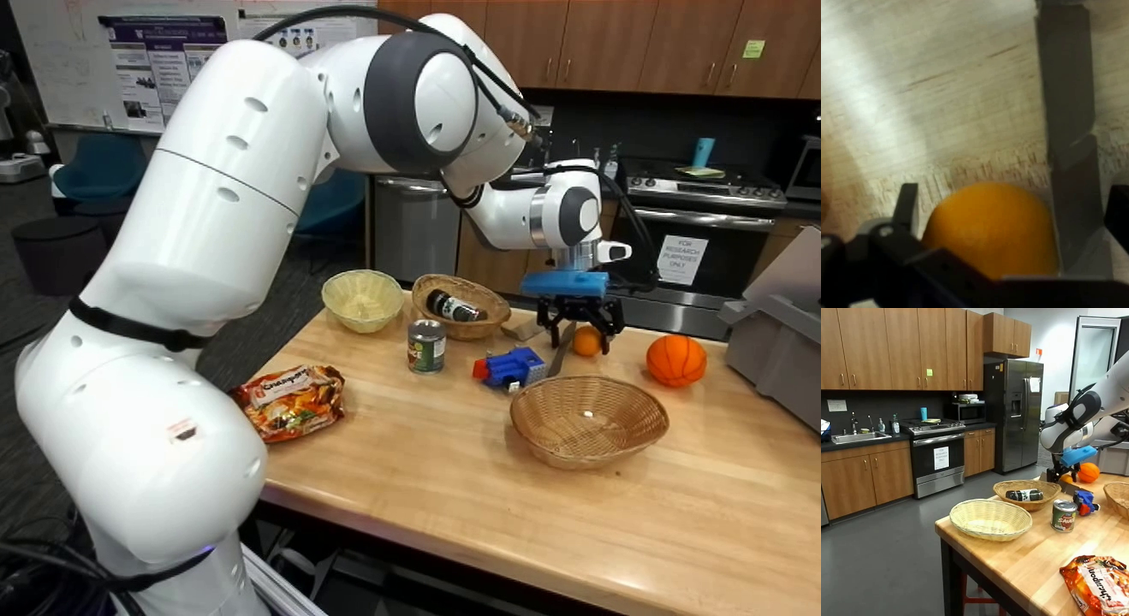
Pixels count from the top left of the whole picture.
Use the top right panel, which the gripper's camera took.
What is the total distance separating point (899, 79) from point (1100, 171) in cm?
10.4

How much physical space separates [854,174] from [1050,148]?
0.11m

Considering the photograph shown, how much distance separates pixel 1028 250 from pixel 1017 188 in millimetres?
29

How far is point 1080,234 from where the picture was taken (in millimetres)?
154

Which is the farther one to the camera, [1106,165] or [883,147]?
[883,147]

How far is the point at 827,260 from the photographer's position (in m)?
0.09

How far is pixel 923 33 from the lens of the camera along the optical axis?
0.16 meters

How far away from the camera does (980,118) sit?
0.536ft

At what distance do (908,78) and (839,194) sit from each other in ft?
0.27

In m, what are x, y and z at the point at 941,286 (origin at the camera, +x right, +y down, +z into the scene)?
(-0.008, 0.032, 0.081)

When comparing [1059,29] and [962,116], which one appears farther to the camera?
[962,116]

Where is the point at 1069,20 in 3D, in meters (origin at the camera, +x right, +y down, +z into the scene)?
(0.036, -0.052, 0.136)

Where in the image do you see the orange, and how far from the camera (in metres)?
(992, 225), 0.131 metres

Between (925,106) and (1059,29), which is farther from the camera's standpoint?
(925,106)

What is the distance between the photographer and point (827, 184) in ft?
0.63

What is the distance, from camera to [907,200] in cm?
13.5

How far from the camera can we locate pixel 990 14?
14.9cm

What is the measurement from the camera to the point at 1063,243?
14.6cm
